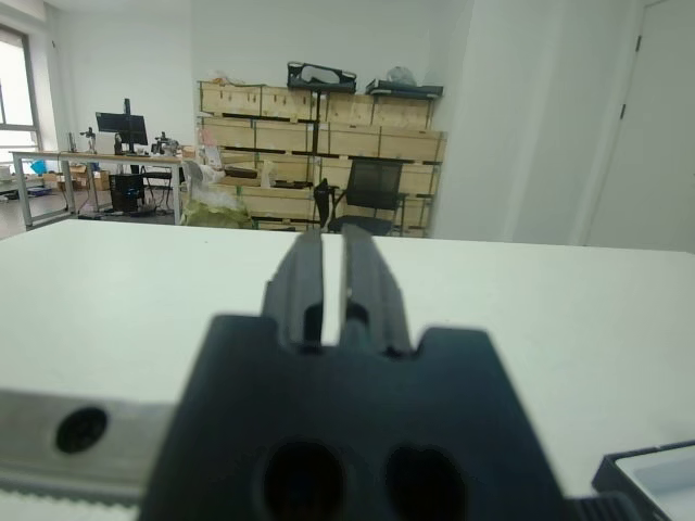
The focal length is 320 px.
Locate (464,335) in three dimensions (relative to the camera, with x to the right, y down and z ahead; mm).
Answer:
(27, 15, 63)

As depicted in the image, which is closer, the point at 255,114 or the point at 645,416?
the point at 645,416

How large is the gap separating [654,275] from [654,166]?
77.81 inches

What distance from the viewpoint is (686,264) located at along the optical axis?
2.094 feet

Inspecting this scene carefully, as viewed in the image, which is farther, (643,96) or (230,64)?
(230,64)

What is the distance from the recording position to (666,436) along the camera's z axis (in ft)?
0.681

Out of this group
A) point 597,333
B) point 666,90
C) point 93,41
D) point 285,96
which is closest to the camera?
point 597,333

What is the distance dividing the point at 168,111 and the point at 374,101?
2.664 metres

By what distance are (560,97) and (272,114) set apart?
2.124 m

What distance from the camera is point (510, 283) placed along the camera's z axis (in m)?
0.471

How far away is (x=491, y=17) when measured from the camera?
2.097 meters

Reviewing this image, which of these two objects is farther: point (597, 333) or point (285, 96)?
point (285, 96)

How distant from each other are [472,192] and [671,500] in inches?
103.27

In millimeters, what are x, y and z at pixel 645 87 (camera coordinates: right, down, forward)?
(1987, -1096, 1926)

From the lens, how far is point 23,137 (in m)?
3.843

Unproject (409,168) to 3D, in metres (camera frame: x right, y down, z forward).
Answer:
(0.662, -0.759, 2.600)

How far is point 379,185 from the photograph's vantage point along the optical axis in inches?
94.16

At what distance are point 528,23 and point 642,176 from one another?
1.231 metres

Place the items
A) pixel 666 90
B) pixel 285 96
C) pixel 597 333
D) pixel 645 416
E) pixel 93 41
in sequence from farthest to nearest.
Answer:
pixel 93 41 > pixel 285 96 > pixel 666 90 > pixel 597 333 > pixel 645 416

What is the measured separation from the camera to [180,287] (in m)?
0.379

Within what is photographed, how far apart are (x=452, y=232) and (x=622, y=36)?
5.474 ft

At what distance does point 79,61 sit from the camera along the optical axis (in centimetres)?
379.3

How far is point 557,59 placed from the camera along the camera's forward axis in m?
2.131
